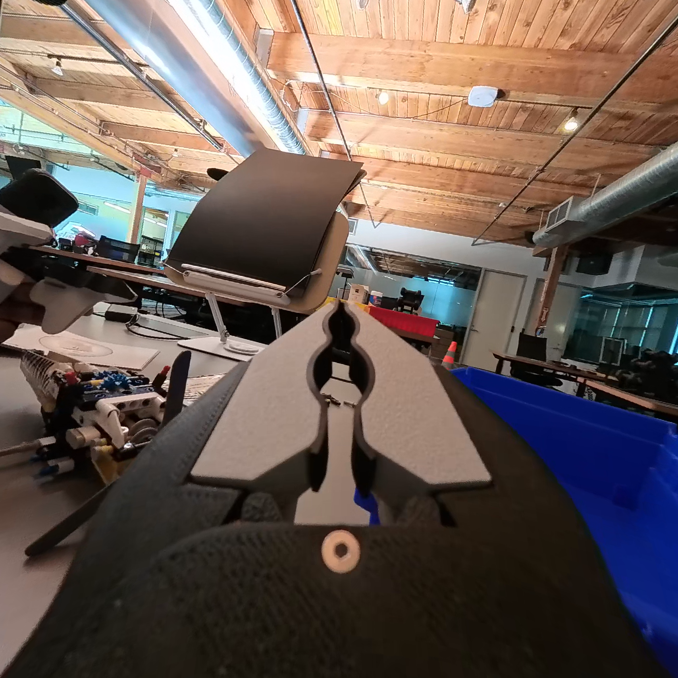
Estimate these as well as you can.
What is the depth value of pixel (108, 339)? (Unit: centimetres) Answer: Approximately 56.6 centimetres
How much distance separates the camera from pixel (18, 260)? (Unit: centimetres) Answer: Approximately 27.4 centimetres
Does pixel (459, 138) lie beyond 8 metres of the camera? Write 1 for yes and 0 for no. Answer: 0
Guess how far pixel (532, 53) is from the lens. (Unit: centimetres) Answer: Approximately 278.2 centimetres
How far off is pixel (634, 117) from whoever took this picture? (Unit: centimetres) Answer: Approximately 330.3 centimetres
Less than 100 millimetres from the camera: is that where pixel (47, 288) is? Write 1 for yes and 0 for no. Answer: 0
